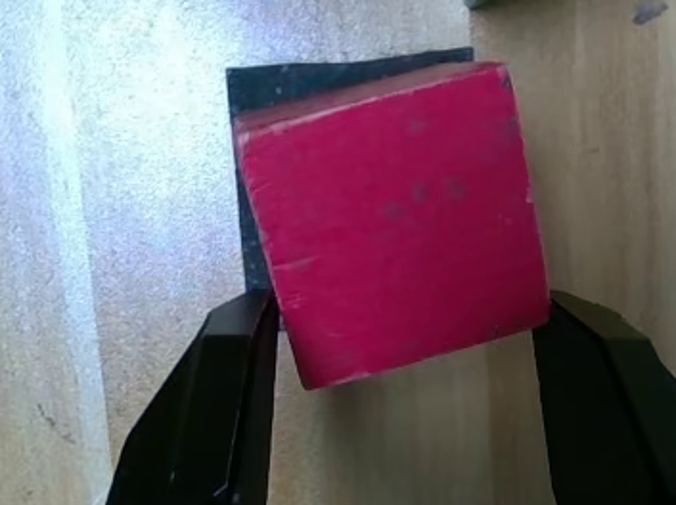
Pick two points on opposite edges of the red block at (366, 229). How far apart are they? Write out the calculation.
Actual size ≈ 4.0 cm
Opposite edges: (266, 256), (529, 187)
Size in the image = √((529 - 266)² + (256 - 187)²) = 272 px
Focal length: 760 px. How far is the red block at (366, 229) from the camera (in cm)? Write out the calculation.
Depth = focal length × actual size / size in the image = 760 × 4.0 / 272 = 11.2 cm
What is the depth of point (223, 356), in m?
0.104
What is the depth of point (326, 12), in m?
0.149
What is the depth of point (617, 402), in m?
0.094
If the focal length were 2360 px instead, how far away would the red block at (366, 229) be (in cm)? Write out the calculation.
Depth = focal length × actual size / size in the image = 2360 × 4.0 / 272 = 34.7 cm
